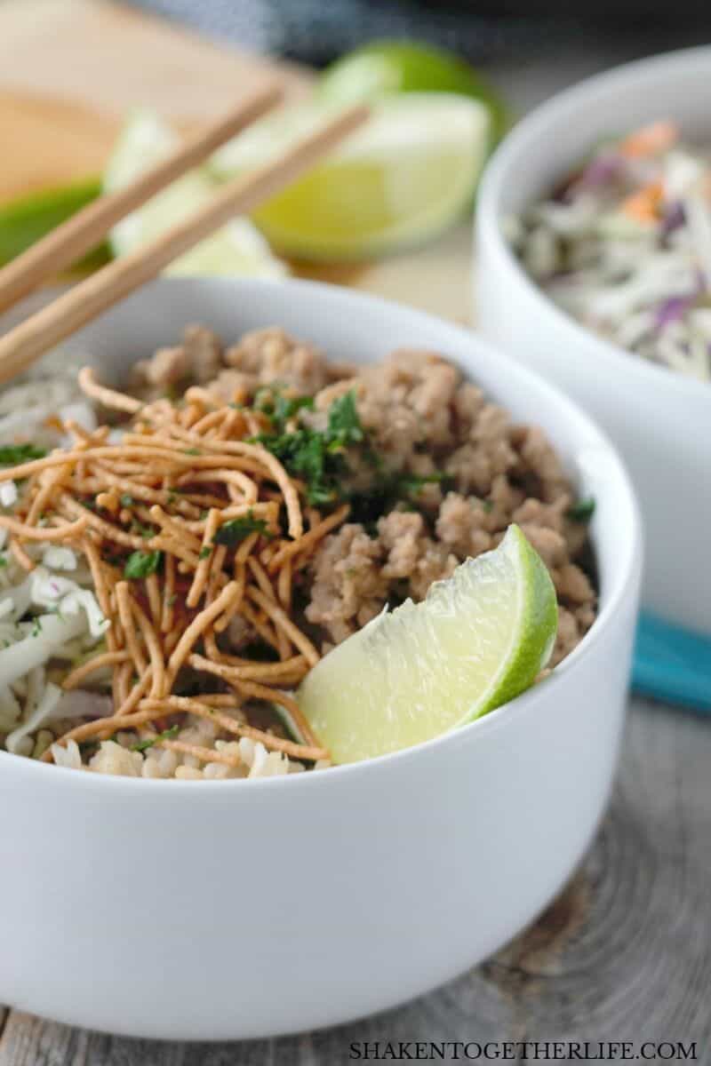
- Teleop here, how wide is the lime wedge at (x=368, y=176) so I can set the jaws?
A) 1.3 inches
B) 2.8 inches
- A)
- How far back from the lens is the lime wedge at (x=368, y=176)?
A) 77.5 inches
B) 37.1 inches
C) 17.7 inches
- C)
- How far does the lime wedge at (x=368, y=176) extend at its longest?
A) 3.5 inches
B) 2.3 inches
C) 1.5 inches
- B)
